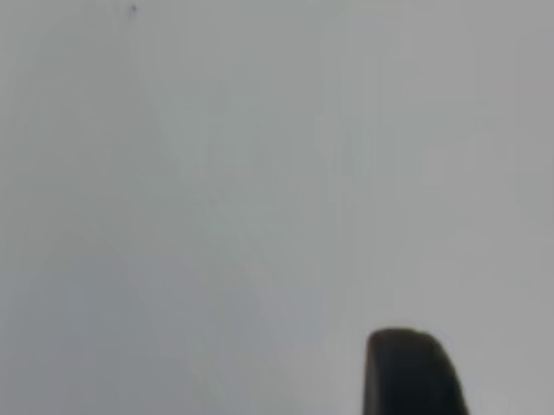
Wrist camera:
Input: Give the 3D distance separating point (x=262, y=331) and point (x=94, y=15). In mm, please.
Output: about 181 millimetres
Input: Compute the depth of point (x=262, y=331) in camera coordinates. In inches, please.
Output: about 19.1 inches
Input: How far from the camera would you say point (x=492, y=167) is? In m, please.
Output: about 0.518 metres
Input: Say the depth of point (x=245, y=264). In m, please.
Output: about 0.498 metres
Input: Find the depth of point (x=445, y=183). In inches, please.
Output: about 20.3 inches
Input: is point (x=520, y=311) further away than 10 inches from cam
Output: yes
